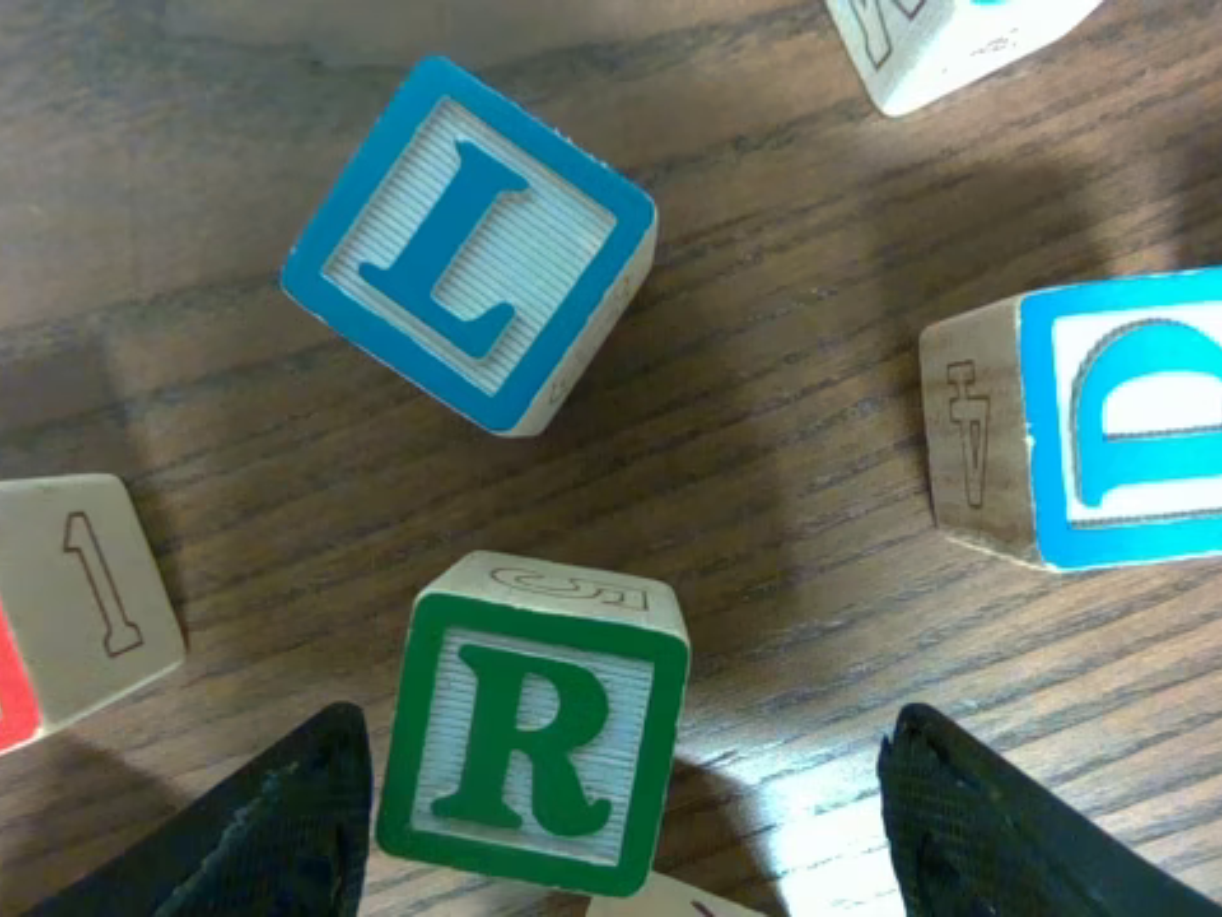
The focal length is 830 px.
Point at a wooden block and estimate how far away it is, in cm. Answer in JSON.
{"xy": [469, 263], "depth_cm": 8.7}
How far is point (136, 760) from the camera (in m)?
0.119
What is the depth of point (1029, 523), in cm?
8.8
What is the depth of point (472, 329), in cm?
8.7
